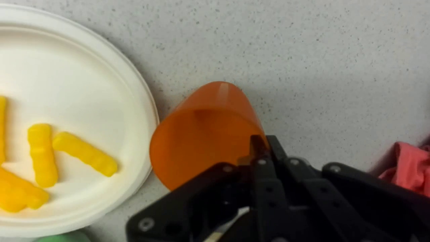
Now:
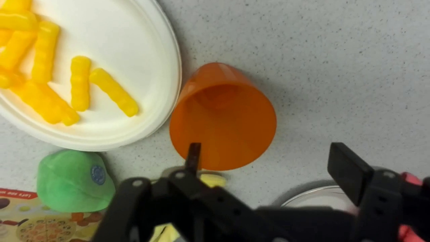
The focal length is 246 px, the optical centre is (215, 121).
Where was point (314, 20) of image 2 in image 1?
[265, 22]
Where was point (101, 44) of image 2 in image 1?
[57, 103]
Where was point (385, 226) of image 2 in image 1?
on the gripper
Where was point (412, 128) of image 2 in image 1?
[387, 98]
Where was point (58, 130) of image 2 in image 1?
[27, 219]
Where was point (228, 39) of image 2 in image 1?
[190, 62]
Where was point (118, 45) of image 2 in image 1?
[75, 99]
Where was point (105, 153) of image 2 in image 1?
[89, 227]
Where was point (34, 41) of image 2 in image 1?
out of view
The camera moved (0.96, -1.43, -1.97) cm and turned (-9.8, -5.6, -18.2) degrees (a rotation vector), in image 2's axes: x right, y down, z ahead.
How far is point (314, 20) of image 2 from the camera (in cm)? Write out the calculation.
Same point in image 1: (265, 22)
Lens distortion: small
With the camera's turn undone = (265, 22) rotated by (9.8, 5.6, 18.2) degrees = (335, -7)
Parallax in y = -7 - 20 = -27 px
Pixels from centre = -7 - 121 = -128 px
Depth = (focal length * move down - pixels from centre * move ahead) / parallax = (246 * (-1.43) - (-128) * (-1.97)) / (-27) = (-351.78 - 252.16) / (-27) = -603.94 / (-27) = 22.4 cm
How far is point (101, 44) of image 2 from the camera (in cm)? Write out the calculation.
Same point in image 1: (57, 103)
Lens distortion: small
With the camera's turn undone = (57, 103) rotated by (9.8, 5.6, 18.2) degrees = (102, 18)
Parallax in y = 18 - 44 = -26 px
Pixels from centre = 18 - 121 = -103 px
Depth = (focal length * move down - pixels from centre * move ahead) / parallax = (246 * (-1.43) - (-103) * (-1.97)) / (-26) = (-351.78 - 202.91) / (-26) = -554.69 / (-26) = 21.3 cm
